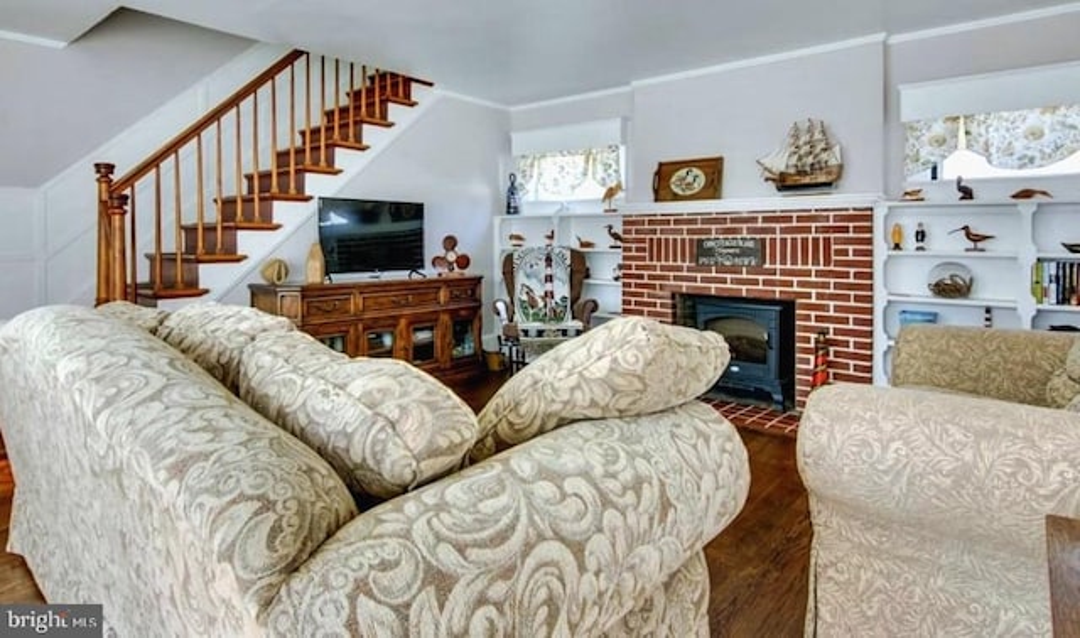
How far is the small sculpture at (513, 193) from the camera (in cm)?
589.1
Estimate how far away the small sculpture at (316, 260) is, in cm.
433.2
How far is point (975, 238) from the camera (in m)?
3.75
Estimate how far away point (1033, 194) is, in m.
3.51
